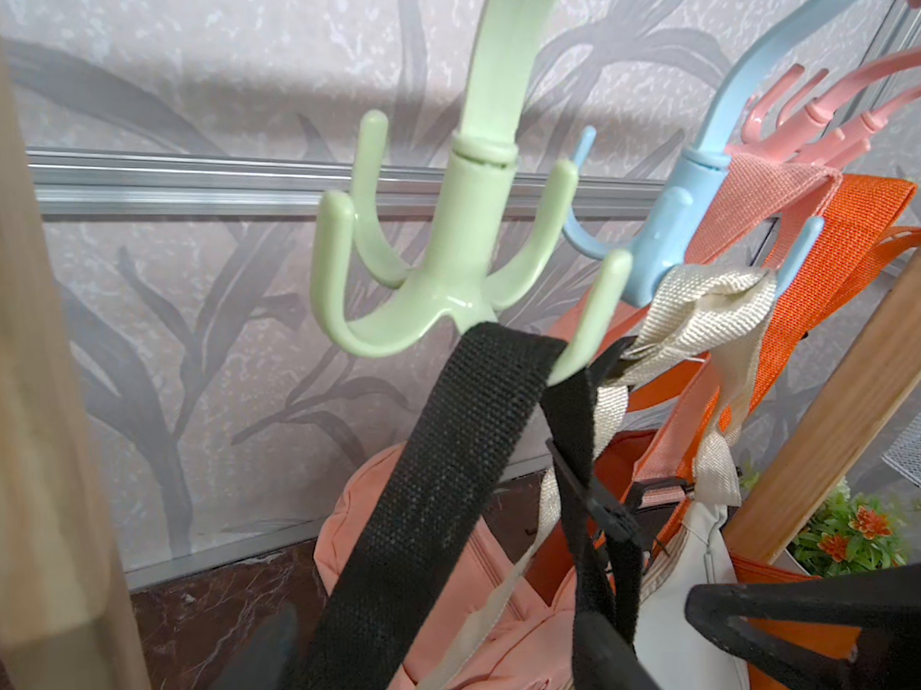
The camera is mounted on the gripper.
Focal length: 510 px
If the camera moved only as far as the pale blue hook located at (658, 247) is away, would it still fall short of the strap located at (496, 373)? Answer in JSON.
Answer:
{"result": "no"}
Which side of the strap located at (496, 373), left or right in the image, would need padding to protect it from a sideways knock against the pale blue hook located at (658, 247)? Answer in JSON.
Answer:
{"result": "right"}
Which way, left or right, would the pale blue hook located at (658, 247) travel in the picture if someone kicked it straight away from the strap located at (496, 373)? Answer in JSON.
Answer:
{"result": "right"}
